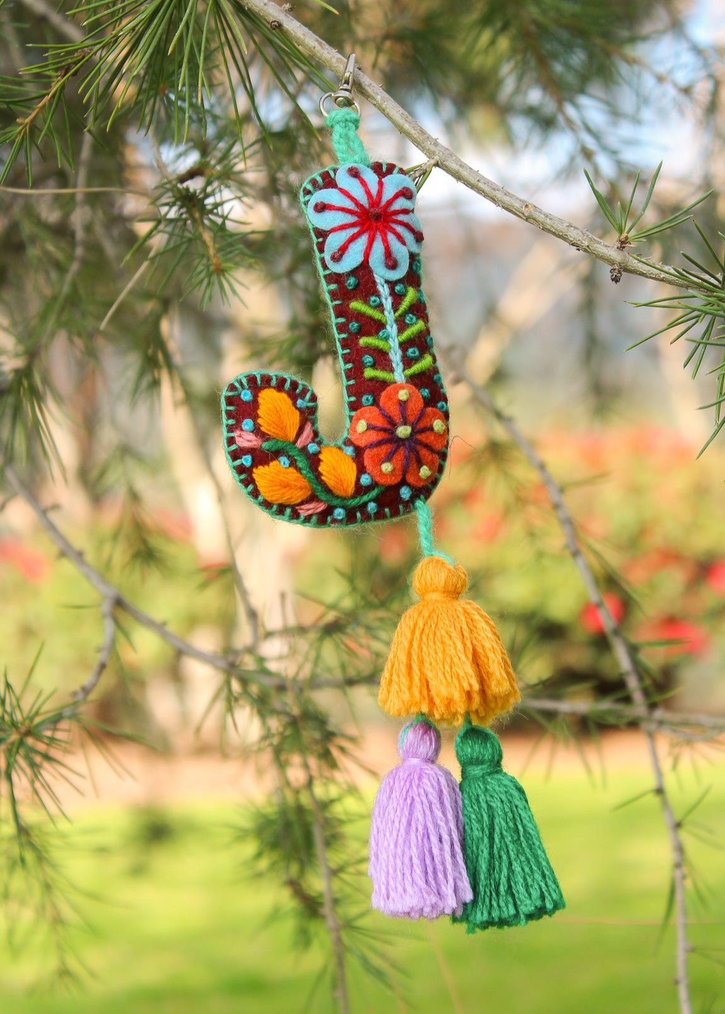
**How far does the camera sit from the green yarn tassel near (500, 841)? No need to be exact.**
40 cm from the camera.

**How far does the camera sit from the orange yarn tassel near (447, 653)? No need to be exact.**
40 cm from the camera.

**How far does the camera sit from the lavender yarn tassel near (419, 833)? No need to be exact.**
40 cm from the camera.

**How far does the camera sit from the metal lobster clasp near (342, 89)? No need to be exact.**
41 cm from the camera.

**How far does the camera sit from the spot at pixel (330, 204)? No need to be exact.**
42 cm from the camera.

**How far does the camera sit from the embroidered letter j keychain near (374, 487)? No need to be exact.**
43 cm from the camera.

